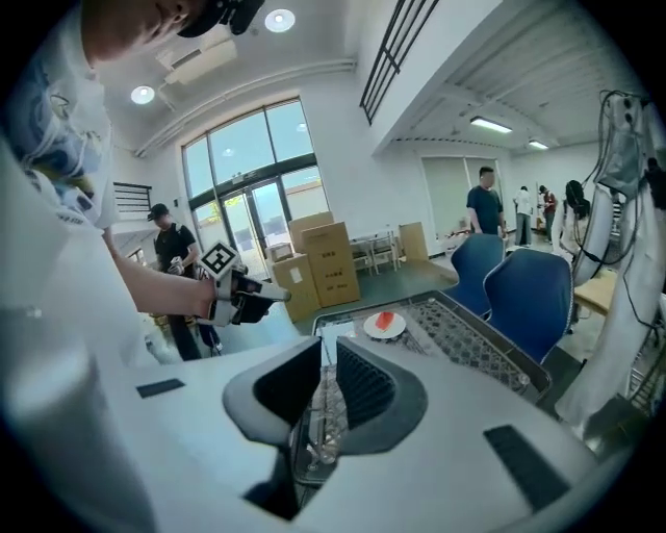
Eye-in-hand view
As far as I can tell, point (433, 286) is two hundred twenty-one centimetres from the camera.
The distance from the camera to point (300, 130) is three hundred twenty-four centimetres.
Measured from the camera, point (350, 144) is three hundred nineteen centimetres away.
The z-distance from the camera to point (276, 127) is three hundred nineteen centimetres.
The distance of point (333, 230) from point (382, 225) is about two hundred six centimetres.
The estimated distance from point (350, 144) to point (289, 206) is two hundred fourteen centimetres.
Of point (333, 230) and point (382, 225), the one nearer the lens is point (333, 230).
Going straight from point (433, 286) to point (276, 127) covers five hundred eight centimetres.
